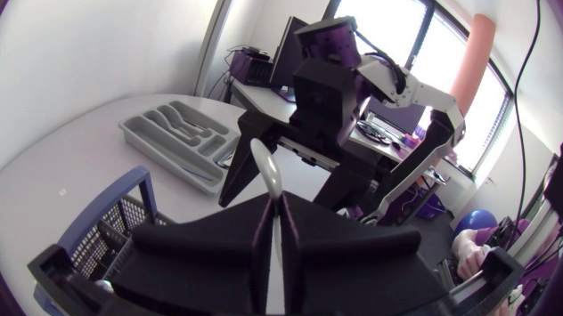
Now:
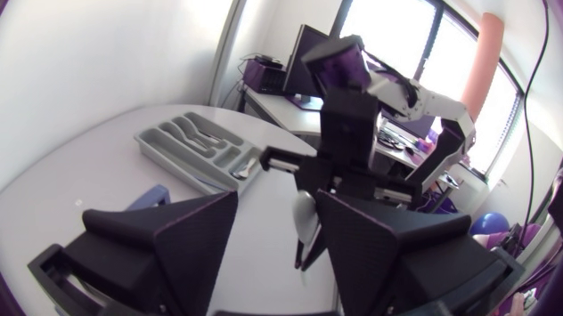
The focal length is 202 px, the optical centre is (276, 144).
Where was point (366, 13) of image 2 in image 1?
[356, 9]
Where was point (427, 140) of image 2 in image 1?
[413, 136]
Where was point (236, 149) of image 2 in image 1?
[221, 138]
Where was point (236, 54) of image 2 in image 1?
[223, 46]
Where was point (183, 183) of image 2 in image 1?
[169, 173]
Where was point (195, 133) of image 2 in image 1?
[180, 121]
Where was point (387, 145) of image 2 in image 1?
[374, 139]
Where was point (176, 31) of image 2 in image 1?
[165, 21]
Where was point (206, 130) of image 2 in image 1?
[191, 119]
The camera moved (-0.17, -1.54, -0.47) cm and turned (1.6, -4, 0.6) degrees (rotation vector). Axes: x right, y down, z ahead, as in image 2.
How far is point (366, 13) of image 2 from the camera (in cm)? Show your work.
In image 1: (356, 9)
Lens distortion: too large to triangulate
Depth ≈ 176.3 cm
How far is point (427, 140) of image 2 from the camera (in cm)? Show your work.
In image 1: (413, 136)
Lens distortion: too large to triangulate
Depth ≈ 170.0 cm
